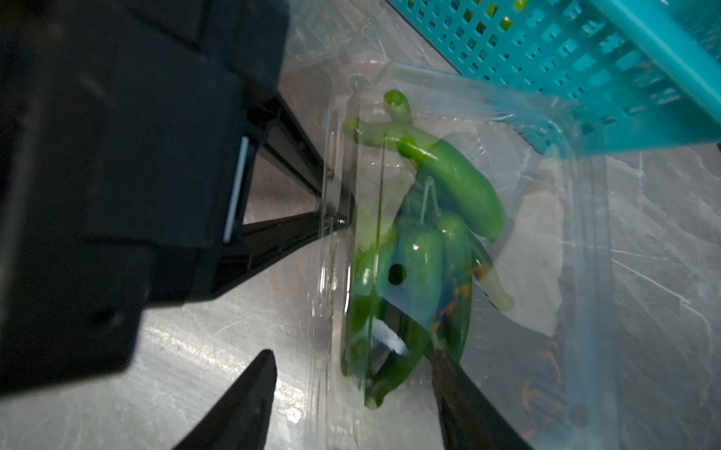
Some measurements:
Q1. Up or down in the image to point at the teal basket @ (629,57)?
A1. up

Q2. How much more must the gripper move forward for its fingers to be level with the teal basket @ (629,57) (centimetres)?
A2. approx. 7.1 centimetres

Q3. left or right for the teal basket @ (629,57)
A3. right

